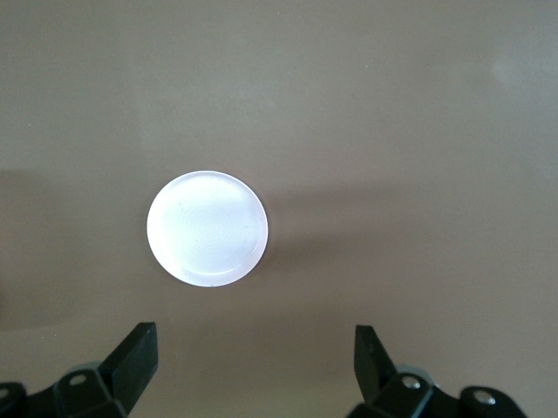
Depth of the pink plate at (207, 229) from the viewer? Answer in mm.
Close to 536 mm.

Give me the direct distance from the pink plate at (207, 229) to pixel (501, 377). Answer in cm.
I'd say 60.4 cm.

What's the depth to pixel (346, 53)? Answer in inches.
Maybe 19.6 in.

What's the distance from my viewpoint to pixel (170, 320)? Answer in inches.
Its depth is about 22.2 in.

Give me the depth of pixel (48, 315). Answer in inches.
I'd say 21.7 in.

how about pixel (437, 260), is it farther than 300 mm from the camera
yes

